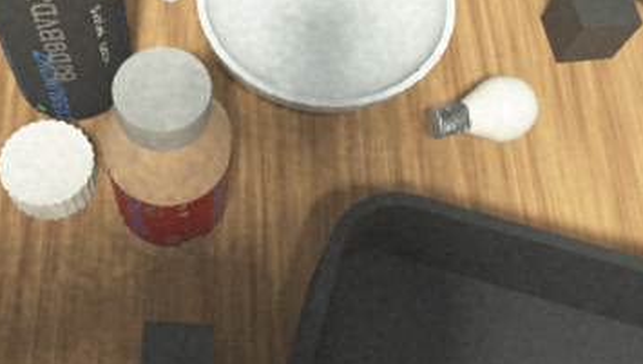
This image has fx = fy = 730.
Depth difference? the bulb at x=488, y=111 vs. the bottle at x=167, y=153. 9 cm
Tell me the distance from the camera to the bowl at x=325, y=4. 35 cm
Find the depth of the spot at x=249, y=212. 31 cm
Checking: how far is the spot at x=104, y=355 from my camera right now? 27 cm
